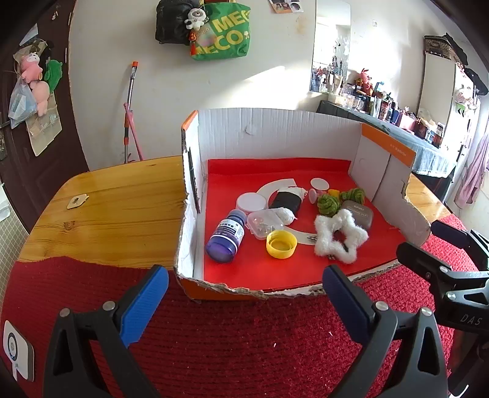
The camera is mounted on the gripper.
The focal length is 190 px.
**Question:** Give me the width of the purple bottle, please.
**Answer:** I'd estimate 2.6 cm.

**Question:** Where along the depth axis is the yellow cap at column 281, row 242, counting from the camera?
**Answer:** The yellow cap at column 281, row 242 sits about 19.2 cm away.

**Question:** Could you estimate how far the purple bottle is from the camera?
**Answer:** Around 16.0 cm.

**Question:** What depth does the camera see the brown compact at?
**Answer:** I'd say 20.5 cm.

